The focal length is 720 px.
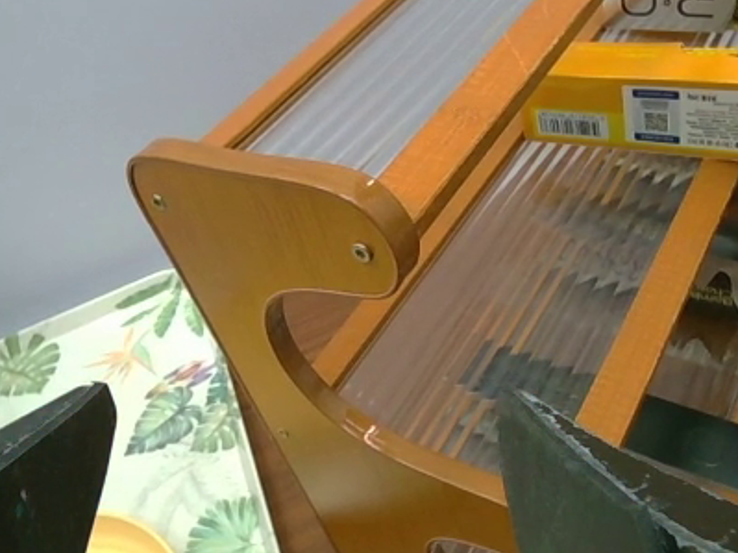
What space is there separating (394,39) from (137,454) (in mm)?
387

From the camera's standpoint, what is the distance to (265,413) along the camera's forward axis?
1.055ft

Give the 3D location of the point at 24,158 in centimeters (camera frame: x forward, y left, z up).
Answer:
(61.0, 29.6, 10.2)

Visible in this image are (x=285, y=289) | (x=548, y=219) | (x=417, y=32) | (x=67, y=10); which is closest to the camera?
(x=285, y=289)

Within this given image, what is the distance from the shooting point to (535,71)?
24.0cm

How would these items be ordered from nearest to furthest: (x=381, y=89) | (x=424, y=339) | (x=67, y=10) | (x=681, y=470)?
1. (x=381, y=89)
2. (x=681, y=470)
3. (x=424, y=339)
4. (x=67, y=10)

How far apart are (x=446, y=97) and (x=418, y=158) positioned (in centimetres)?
3.9

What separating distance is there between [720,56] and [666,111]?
36 mm

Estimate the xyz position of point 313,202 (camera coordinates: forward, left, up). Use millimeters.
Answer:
(193, 15, 20)

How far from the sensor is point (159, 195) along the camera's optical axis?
0.238 metres

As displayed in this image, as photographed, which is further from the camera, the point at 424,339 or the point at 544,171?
the point at 544,171

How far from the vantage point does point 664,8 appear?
0.489 meters

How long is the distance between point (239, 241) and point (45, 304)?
54.8 centimetres

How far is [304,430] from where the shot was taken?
0.309 metres

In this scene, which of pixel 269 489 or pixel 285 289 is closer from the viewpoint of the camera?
pixel 285 289

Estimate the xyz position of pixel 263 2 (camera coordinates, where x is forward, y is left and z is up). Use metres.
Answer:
(0.588, 0.086, 0.223)

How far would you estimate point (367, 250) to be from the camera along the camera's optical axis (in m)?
0.193

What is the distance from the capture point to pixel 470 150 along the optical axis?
0.702ft

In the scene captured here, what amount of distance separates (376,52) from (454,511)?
181 millimetres

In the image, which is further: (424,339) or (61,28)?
(61,28)

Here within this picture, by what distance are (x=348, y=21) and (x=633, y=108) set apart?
17.2cm

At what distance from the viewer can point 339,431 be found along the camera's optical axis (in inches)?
11.42

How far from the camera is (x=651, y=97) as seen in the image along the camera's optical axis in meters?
0.380
